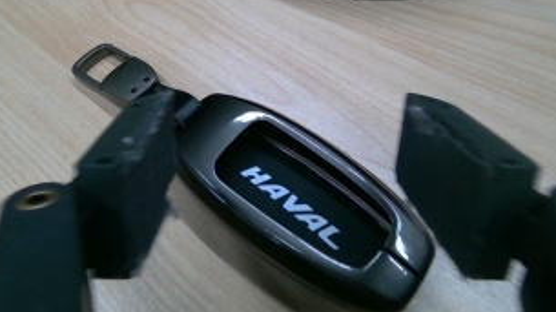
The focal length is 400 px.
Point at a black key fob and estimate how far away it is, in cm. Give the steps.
Pixel: (321, 218)
Opposite edges: (257, 248), (329, 146)
Span in pixels = sqrt((329 - 257)^2 + (248 - 146)^2) = 125 px
Real span ≈ 3.6 cm
Depth = focal length * real span / span in pixels = 400 * 3.6 / 125 = 11.5 cm
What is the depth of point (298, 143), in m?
0.12
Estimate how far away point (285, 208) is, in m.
0.11
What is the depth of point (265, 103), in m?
0.16
